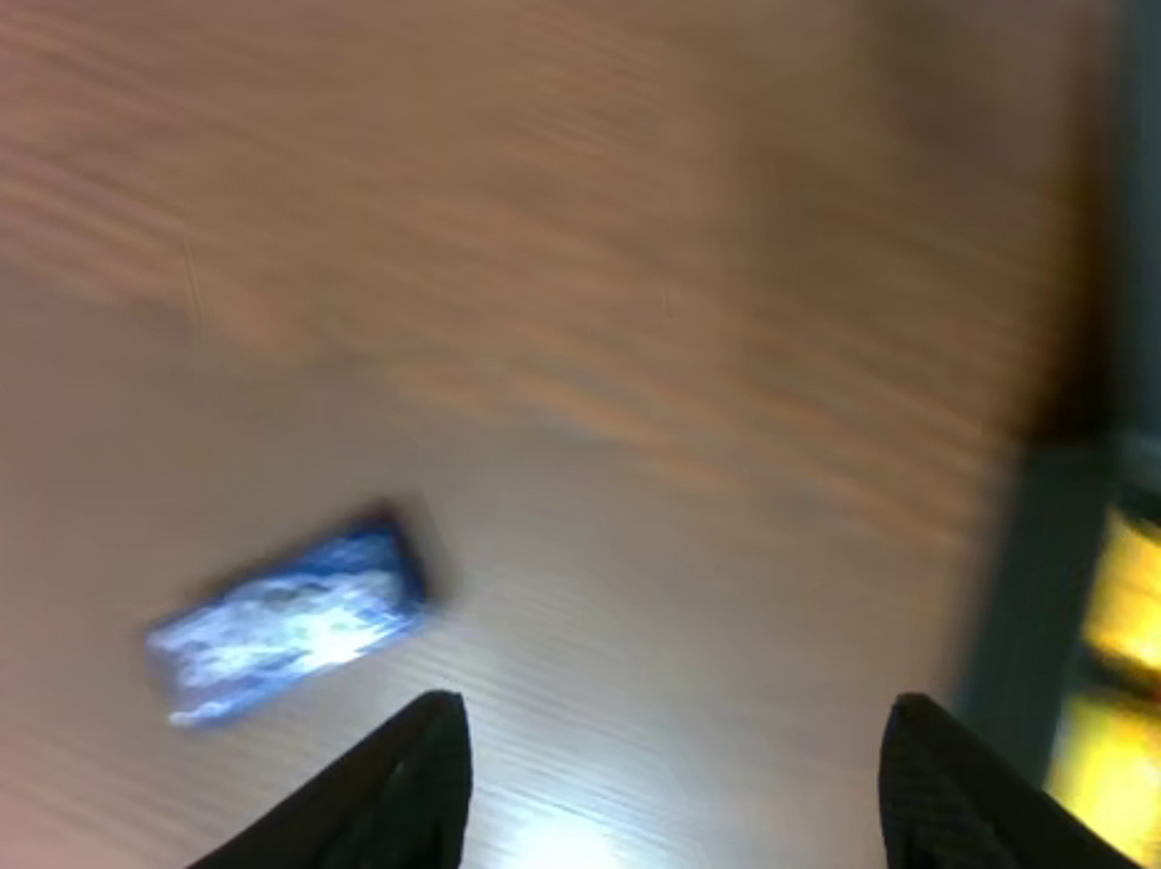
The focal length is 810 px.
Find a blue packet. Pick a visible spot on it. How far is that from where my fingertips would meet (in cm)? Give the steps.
Where the fingertips would meet: pixel (660, 736), depth ≈ 9.5 cm
Blue packet: pixel (317, 611), depth ≈ 26.2 cm
Ahead = object depth − fingertip depth = 26.2 − 9.5 = 16.7 cm
Right of the fingertips ≈ -11.3 cm
Down from the fingertips ≈ 1.9 cm
Total distance = √(ahead² + right² + down²) = √(16.7² + (-11.3)² + 1.9²) = 20.3 cm
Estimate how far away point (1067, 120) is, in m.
0.28
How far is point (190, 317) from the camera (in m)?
0.28
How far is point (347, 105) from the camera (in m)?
0.28
